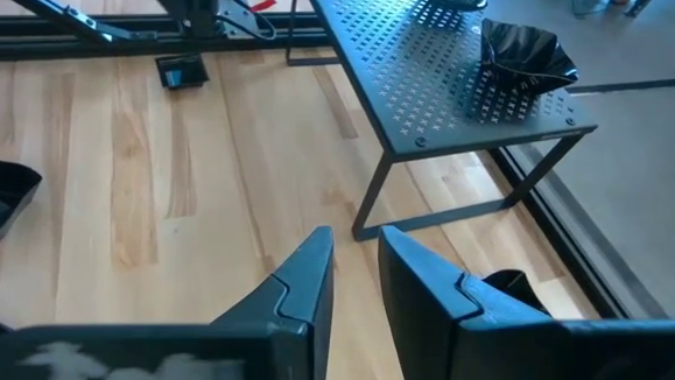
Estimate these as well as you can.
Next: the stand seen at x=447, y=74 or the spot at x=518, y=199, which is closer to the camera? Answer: the stand seen at x=447, y=74
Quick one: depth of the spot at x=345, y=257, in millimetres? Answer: 412 mm
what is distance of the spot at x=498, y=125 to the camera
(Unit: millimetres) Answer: 347 mm
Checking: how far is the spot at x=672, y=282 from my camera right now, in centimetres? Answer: 155.8 cm
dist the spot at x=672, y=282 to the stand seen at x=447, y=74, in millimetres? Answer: 1780 mm
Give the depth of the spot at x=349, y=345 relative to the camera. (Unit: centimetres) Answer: 35.9 cm
